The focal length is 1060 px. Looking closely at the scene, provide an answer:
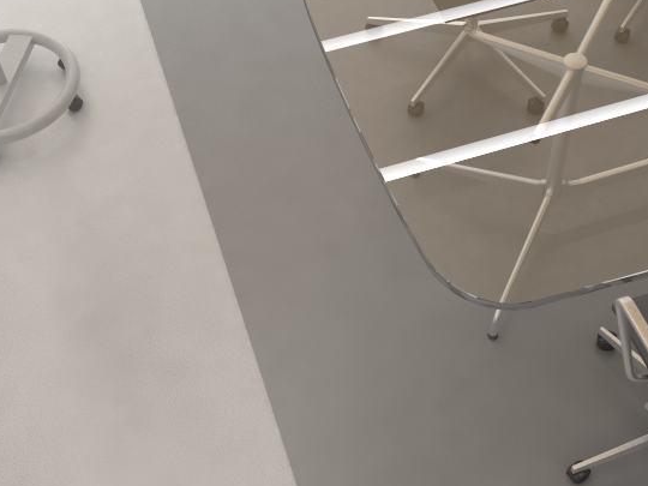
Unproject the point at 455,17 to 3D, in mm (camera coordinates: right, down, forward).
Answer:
(357, -613, 2866)

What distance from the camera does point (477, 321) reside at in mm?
3133

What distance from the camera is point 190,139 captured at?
3.63 metres

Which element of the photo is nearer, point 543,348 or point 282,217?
point 543,348

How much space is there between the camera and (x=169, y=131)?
3.66 metres

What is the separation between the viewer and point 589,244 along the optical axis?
7.85 ft

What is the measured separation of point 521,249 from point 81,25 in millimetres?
2262

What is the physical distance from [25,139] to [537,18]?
1813mm

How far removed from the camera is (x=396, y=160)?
8.45 ft

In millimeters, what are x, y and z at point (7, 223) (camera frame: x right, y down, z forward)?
(-1013, -63, 3458)

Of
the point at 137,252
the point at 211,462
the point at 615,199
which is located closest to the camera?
the point at 615,199

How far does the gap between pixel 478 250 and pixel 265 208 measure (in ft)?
3.83

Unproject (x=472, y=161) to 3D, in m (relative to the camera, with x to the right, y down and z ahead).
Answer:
(0.36, -0.20, 2.56)

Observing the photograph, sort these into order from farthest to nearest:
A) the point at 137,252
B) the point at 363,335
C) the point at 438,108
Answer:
the point at 137,252, the point at 363,335, the point at 438,108

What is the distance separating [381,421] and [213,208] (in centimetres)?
93

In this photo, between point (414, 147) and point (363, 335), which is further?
point (363, 335)

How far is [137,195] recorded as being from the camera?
3.50 meters

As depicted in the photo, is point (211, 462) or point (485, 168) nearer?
point (485, 168)

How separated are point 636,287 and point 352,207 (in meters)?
0.92

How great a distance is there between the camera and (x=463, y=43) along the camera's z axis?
110 inches

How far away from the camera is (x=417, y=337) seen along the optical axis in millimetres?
3111

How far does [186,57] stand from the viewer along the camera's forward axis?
3869 millimetres

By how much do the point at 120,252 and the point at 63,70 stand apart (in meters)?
0.88
